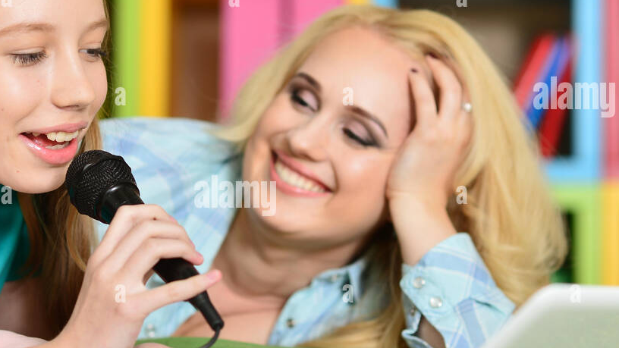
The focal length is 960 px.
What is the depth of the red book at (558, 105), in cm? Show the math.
Edges: (570, 40), (546, 158)
Real size ≈ 29.2 cm
Apparent size = √((570 − 546)² + (158 − 40)²) = 120 px
Distance = focal length × real size ÷ apparent size = 960 × 29.2 ÷ 120 = 233.6 cm
